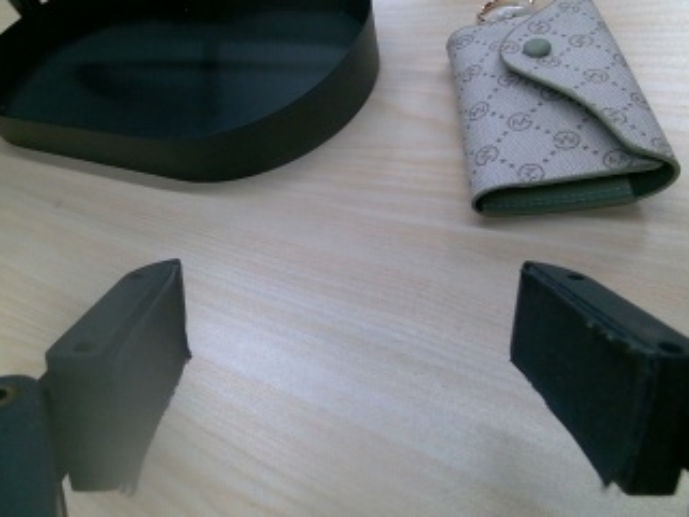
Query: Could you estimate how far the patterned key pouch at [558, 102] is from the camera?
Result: 18.1 centimetres
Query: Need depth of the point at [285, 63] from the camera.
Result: 27.0 centimetres
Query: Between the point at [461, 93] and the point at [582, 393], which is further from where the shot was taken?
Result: the point at [461, 93]
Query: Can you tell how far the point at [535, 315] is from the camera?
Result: 9.3 centimetres
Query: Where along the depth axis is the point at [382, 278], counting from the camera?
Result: 17.9 centimetres
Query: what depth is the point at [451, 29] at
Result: 25.9 centimetres
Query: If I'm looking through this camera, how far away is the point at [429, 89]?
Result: 23.5 centimetres
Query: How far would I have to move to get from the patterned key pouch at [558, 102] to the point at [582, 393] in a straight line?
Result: 13.6 centimetres
